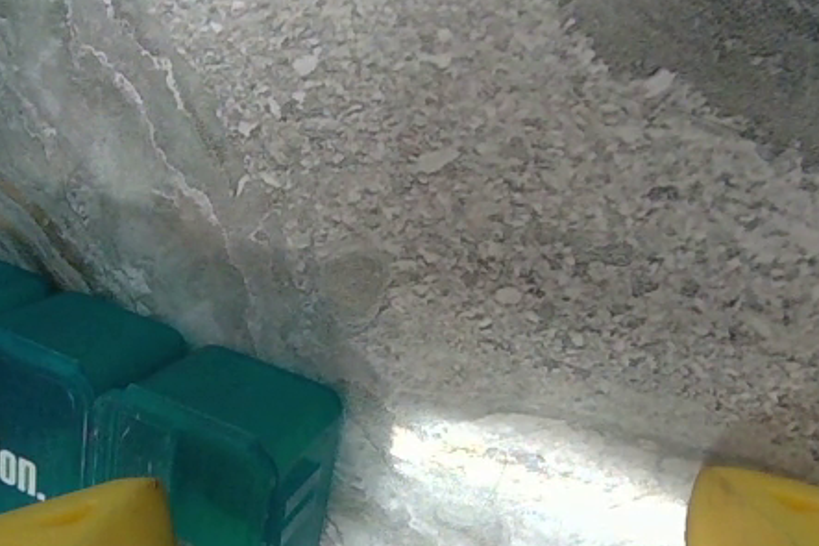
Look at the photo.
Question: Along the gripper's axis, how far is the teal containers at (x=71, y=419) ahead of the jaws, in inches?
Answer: 0.3

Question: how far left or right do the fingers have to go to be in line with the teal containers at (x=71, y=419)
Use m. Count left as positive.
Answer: 0.049

